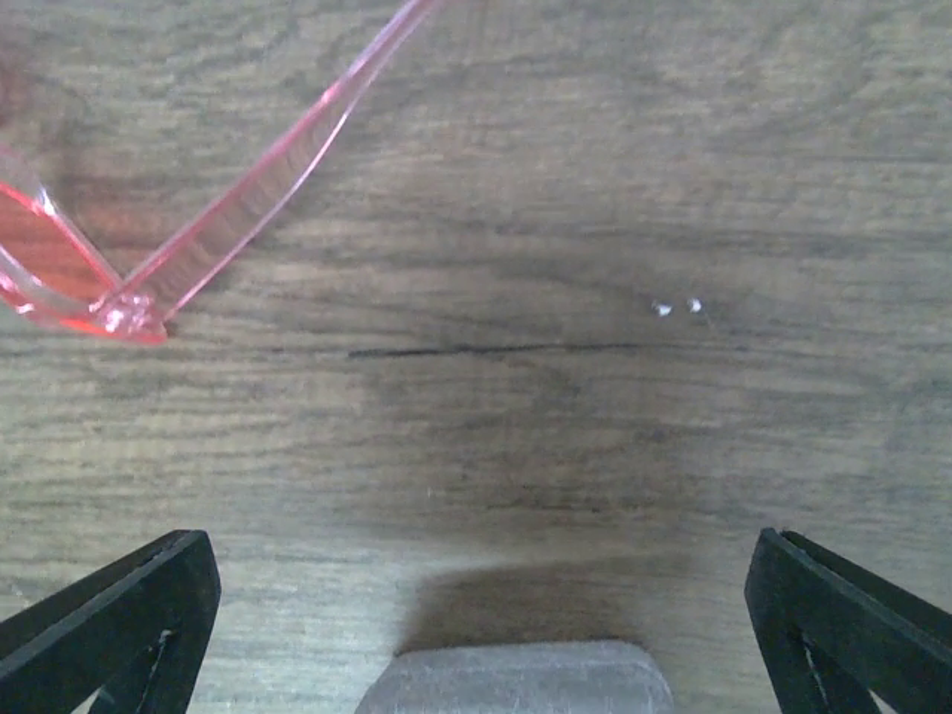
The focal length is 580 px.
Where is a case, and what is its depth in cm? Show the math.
Location: (513, 677)
Opposite edges: (381, 676), (662, 676)
Size in pixels = 662 − 381 = 281 px
Physical size ≈ 6.5 cm
Distance from the camera = focal length × physical size / size in pixels = 580 × 6.5 / 281 = 13.4 cm
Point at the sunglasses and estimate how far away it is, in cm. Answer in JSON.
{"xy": [253, 194], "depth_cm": 16.2}
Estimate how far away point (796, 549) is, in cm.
8.3
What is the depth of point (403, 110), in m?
0.16
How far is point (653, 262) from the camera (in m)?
0.15
